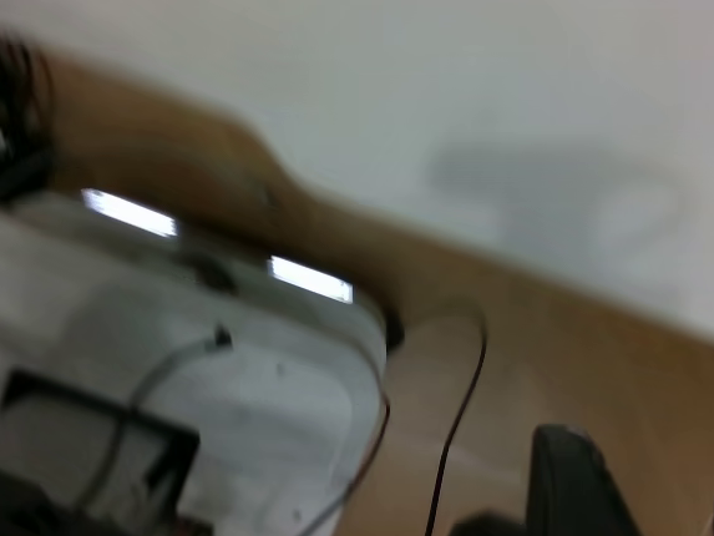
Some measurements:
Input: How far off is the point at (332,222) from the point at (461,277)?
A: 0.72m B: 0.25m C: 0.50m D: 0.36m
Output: B
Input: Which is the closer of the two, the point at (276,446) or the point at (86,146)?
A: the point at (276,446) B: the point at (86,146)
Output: A
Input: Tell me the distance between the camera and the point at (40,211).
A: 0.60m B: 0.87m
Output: B
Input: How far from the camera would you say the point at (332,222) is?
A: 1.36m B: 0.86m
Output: A
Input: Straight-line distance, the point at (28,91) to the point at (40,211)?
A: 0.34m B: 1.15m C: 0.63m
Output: C
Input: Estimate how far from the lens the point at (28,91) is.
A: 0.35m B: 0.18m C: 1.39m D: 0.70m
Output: C
